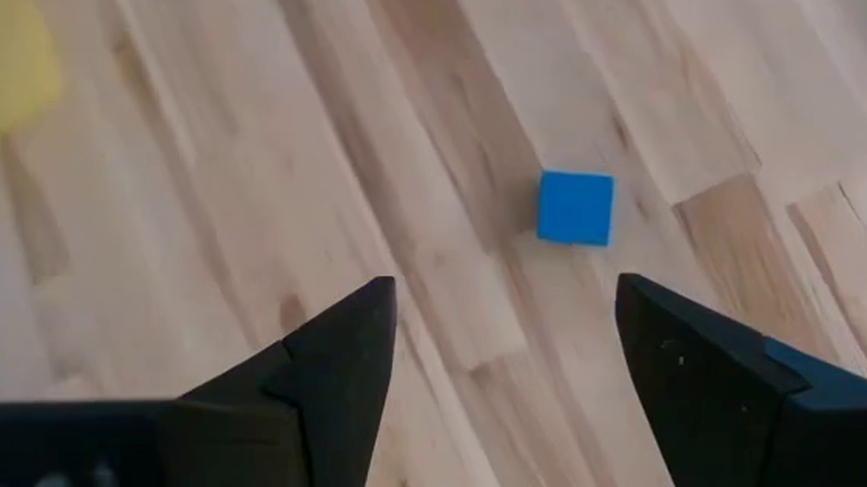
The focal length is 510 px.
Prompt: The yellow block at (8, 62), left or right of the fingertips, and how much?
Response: 0.285 m left

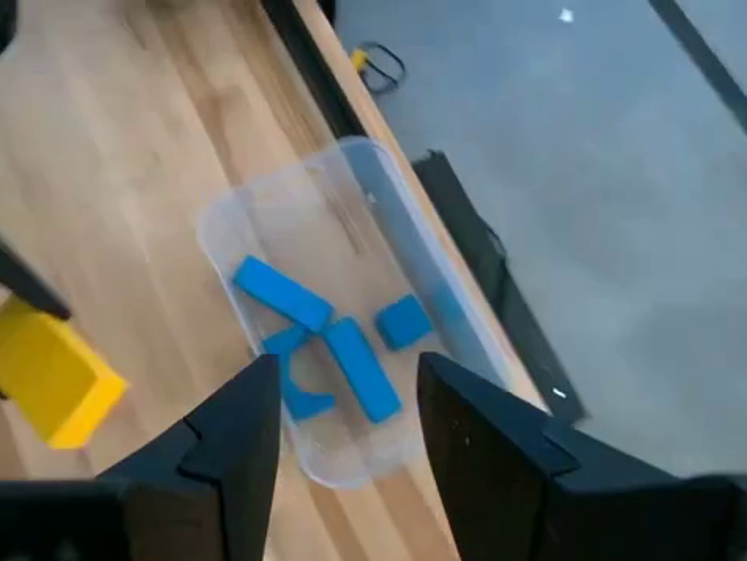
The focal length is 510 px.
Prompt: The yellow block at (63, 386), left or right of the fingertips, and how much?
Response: 0.093 m left

